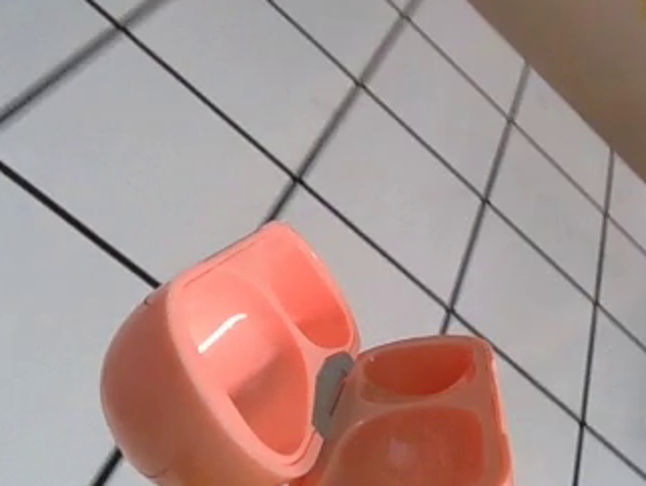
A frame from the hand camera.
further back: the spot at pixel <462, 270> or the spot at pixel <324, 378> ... the spot at pixel <462, 270>
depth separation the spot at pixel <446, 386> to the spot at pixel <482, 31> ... 48.9 cm
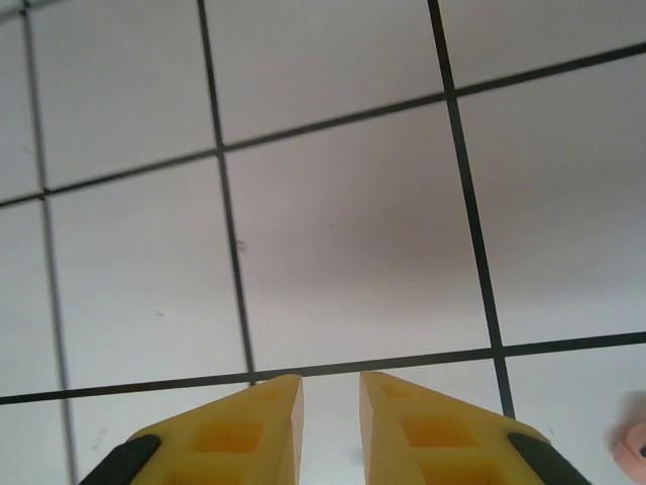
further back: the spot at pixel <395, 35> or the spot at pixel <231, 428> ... the spot at pixel <395, 35>
